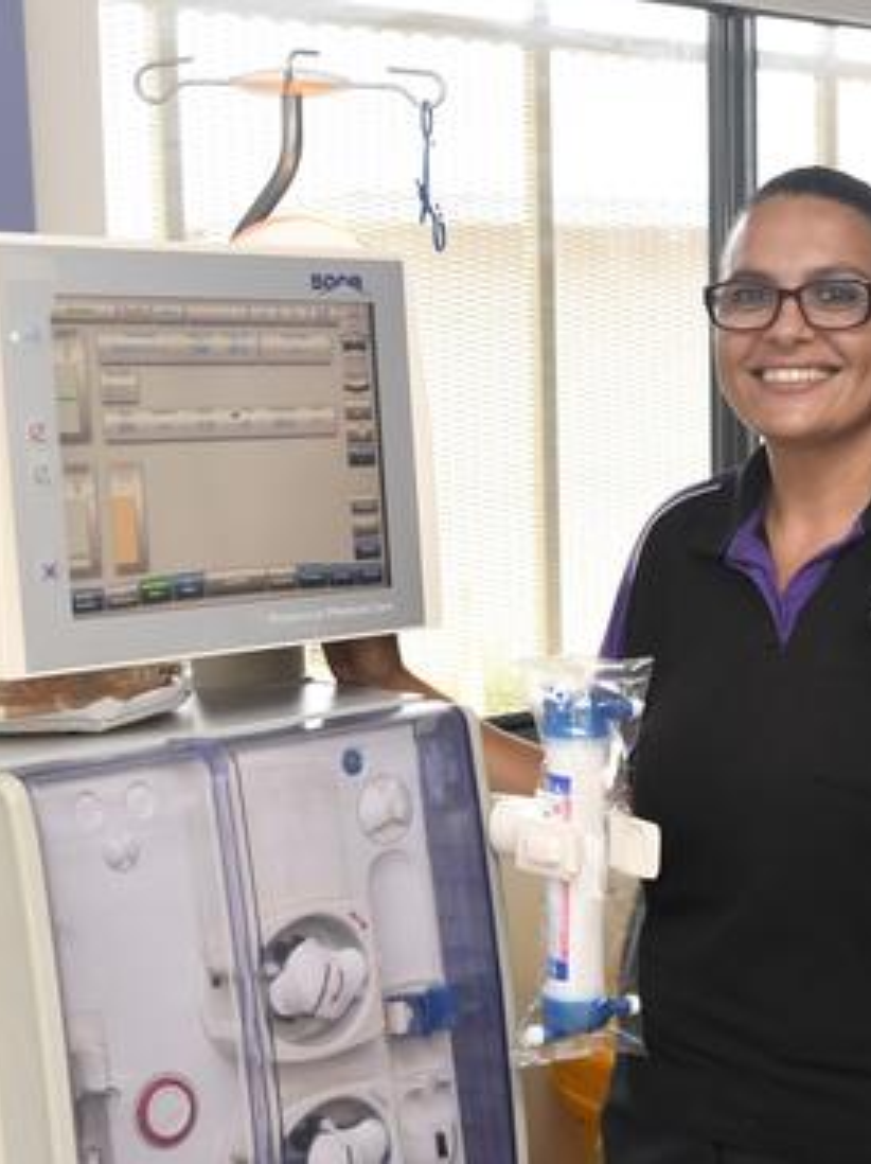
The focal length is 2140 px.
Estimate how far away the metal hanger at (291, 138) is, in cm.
197.9
